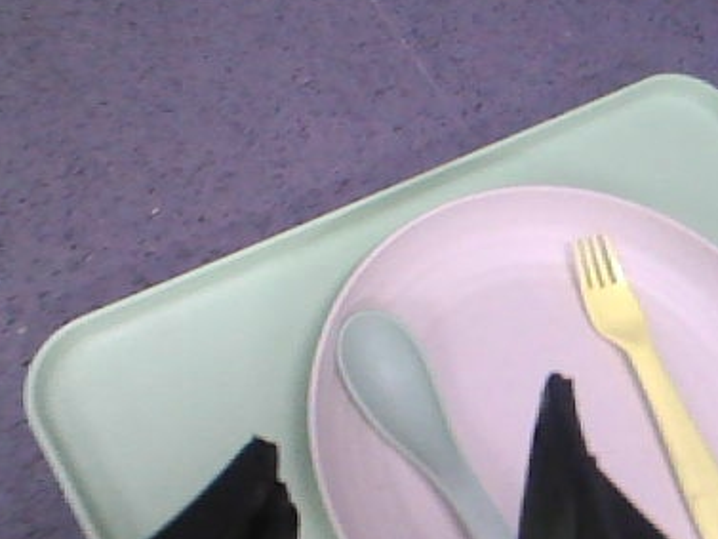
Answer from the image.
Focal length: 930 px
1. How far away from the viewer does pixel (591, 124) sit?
around 47.3 cm
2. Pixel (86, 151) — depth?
around 43.2 cm
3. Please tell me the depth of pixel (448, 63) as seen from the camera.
around 48.6 cm
